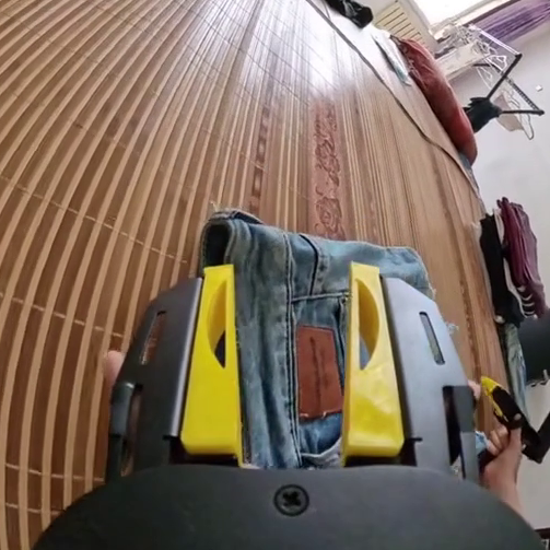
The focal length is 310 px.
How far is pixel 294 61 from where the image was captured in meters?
0.495

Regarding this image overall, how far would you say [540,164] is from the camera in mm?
2881

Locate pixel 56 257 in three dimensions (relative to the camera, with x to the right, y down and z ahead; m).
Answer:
(-0.146, -0.011, 0.177)

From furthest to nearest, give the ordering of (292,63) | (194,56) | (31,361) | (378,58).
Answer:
(378,58), (292,63), (194,56), (31,361)

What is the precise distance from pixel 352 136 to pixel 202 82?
1.114 ft

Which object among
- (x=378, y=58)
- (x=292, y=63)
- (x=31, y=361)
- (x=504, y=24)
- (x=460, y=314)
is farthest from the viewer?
(x=504, y=24)

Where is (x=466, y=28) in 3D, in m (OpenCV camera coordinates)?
(2.494, -3.242, 2.777)

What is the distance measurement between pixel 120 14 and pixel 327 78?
1.484 feet

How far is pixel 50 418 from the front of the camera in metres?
0.148

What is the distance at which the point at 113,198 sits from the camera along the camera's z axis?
21.6 centimetres

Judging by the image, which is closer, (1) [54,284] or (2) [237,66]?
(1) [54,284]

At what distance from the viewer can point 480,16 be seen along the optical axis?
3085 millimetres

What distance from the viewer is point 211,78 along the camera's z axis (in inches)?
13.08

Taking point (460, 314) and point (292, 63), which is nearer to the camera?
point (292, 63)

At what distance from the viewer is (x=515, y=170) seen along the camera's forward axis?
3.155m

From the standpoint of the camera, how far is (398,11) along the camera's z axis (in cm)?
328.3

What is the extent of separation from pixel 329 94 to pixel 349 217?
0.292 meters

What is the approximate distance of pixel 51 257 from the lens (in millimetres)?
175

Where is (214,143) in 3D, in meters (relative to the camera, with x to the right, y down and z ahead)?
(-0.065, -0.139, 0.308)

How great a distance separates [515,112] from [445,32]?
1.866 m

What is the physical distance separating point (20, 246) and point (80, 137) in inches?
4.02

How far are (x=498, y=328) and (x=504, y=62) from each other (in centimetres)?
330.0

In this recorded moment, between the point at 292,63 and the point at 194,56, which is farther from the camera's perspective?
the point at 292,63
